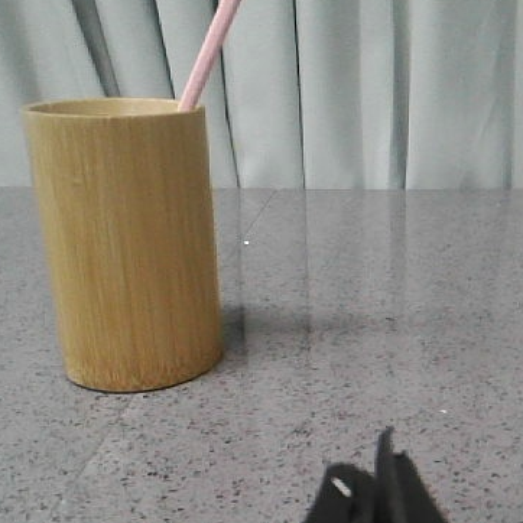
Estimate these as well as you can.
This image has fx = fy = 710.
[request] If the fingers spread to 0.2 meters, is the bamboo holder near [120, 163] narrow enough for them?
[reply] yes
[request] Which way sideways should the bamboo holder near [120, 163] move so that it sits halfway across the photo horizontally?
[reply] right
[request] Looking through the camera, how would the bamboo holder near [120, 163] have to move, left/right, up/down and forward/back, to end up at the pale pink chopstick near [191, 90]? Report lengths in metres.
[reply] right: 0.026 meters, then up: 0.038 meters, then forward: 0.019 meters
